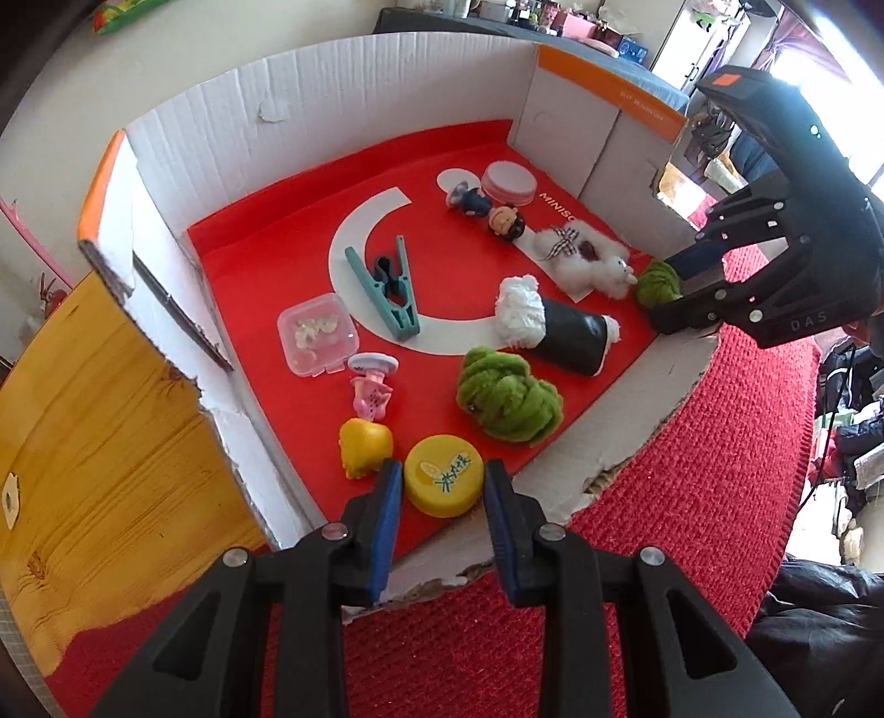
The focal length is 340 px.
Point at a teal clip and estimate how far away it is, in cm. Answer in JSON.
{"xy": [387, 288], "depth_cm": 15.8}
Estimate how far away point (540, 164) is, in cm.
23.0
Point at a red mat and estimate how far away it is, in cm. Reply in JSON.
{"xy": [719, 470], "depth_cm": 15.8}
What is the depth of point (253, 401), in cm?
13.9
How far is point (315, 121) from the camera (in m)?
0.139
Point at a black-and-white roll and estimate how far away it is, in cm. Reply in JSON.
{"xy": [558, 326], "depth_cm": 14.7}
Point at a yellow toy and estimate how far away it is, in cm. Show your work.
Position in the image: (365, 445)
Edge pixels: (340, 450), (393, 444)
Apparent size = sqrt((393 - 340)^2 + (450 - 444)^2) = 53 px
Physical size: about 2.0 cm
Depth = focal length * physical size / apparent size = 340 * 2.0 / 53 = 12.8 cm
